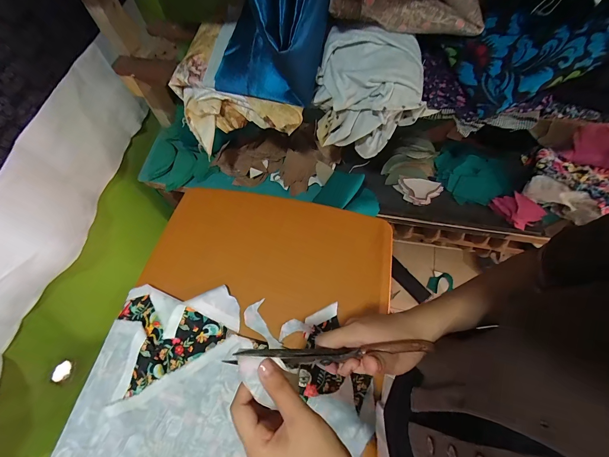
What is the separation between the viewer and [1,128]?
518 mm

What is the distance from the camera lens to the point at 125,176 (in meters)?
0.85

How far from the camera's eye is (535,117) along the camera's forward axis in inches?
20.39

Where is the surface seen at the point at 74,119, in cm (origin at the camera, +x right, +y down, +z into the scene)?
(-51.4, -24.4, 66.3)

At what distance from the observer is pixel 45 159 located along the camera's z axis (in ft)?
1.98

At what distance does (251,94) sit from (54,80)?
1.354ft

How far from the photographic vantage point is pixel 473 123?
52.4 cm

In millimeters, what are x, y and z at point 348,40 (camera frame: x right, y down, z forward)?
(73, -314, 495)

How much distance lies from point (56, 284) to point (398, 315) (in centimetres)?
81.8

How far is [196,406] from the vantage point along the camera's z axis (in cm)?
47.5

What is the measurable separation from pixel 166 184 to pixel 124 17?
0.37 meters

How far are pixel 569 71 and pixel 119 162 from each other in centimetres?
96.7

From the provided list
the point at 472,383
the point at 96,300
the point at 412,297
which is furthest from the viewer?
the point at 412,297

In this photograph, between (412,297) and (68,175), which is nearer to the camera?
(68,175)

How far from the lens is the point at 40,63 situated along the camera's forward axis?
22.28 inches

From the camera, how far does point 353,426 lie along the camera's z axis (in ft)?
1.45

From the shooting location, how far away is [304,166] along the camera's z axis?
779 mm

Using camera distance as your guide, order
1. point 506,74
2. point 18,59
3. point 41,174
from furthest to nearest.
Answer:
point 41,174
point 18,59
point 506,74

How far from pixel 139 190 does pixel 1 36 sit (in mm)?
459

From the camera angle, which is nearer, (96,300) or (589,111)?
(589,111)

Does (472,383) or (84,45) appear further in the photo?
(84,45)

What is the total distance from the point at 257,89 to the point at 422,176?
45.7 cm

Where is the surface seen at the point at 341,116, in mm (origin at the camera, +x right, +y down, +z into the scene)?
(68, -206, 544)
